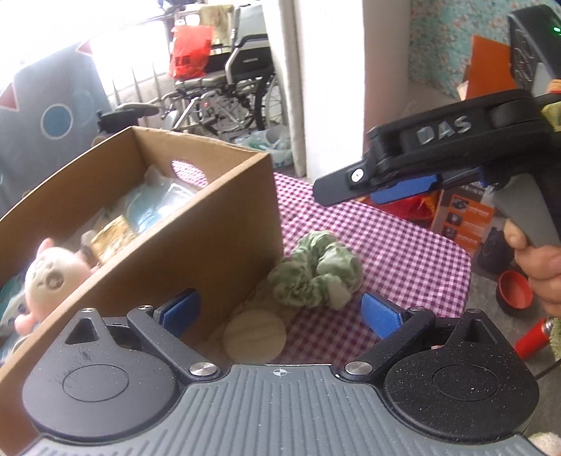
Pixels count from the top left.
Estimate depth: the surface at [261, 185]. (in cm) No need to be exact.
Around 19 cm.
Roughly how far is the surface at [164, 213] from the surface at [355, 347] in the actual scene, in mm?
Around 250 mm.
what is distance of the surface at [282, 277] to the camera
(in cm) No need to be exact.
I'd estimate 20 cm.
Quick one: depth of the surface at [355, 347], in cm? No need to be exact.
About 18 cm.
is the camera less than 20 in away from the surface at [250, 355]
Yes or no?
yes
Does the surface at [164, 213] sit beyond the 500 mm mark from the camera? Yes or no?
no
